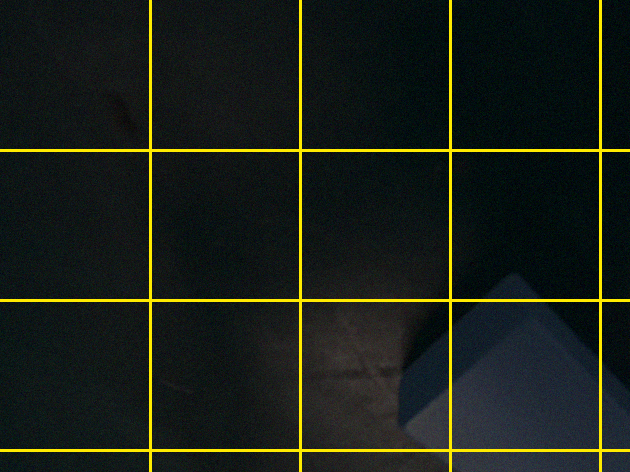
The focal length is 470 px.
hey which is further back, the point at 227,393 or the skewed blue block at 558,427 The point at 227,393, by depth.
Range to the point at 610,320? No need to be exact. It's roughly 7 cm from the lens.
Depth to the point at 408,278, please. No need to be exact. Around 8 cm.
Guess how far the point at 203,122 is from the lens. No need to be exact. It's 8 cm away.
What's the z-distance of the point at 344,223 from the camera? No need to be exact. 8 cm, roughly.
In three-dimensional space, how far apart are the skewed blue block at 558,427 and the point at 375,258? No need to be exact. Close to 4 cm.
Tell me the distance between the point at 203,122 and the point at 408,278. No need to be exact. Close to 4 cm.
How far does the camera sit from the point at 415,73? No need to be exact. It's about 7 cm away.
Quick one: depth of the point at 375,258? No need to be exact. Approximately 8 cm.
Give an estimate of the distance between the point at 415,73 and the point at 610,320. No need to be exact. That's roughly 5 cm.
